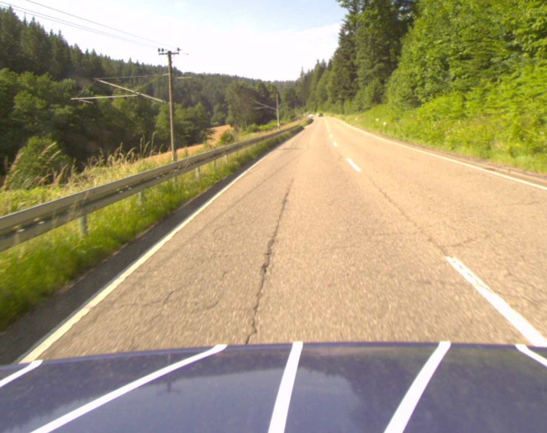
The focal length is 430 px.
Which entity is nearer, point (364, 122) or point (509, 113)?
point (509, 113)

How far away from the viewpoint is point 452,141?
17324 mm

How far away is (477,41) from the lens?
60.3ft

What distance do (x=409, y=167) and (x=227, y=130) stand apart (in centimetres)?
6726

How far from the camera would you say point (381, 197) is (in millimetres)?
9471

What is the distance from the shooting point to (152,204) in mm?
8099

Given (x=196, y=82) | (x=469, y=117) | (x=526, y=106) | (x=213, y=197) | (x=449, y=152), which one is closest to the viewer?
(x=213, y=197)

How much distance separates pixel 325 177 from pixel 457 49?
41.9 ft

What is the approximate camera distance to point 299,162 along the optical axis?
56.6 feet

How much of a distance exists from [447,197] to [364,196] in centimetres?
174

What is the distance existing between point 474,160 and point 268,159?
27.1ft

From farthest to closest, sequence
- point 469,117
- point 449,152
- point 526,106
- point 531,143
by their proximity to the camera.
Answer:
point 469,117, point 449,152, point 526,106, point 531,143

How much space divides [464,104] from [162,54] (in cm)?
1563

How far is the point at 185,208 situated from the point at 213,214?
3.18 ft

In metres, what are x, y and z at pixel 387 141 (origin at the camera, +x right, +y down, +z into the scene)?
(7.68, -4.93, 28.24)

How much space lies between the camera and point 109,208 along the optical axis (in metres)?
6.47

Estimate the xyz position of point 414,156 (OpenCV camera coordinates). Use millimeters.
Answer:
(6216, -2624, 18538)

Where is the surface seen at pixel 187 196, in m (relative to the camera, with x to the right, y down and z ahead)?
(-1.82, -0.48, 9.58)

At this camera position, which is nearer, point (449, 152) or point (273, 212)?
point (273, 212)

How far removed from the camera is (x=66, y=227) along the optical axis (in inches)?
210

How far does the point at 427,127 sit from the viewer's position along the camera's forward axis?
2143cm

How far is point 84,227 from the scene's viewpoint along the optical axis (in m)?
5.72

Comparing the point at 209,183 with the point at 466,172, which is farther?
the point at 466,172
